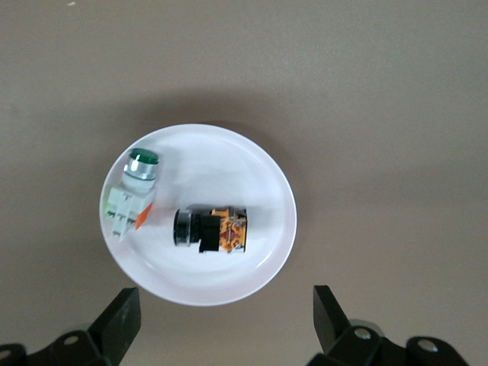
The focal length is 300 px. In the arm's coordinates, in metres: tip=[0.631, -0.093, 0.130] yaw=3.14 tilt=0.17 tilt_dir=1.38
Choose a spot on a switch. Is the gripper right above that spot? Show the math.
Switch: at (212, 230)
Going straight down, the gripper lands at: (236, 212)
Error right in the picture ~ -0.022 m
Error up in the picture ~ -0.013 m
Picture right, in the arm's axes = (cos(yaw), sin(yaw)) = (cos(3.14), sin(3.14)) = (-1.000, 0.002)
Picture up, in the arm's axes = (-sin(yaw), cos(yaw)) = (-0.002, -1.000)
Move = error right * picture right + error up * picture up = -0.022 * (-1.000, 0.002) + (-0.013) * (-0.002, -1.000) = (0.022, 0.013) m
Goal = tip + move = (0.631, -0.093) + (0.022, 0.013) = (0.653, -0.080) m
Distance to move = sqrt(0.022**2 + 0.013**2) = 0.026 m
Lined up (within 0.02 m)? 0.026 >= 0.02, so no
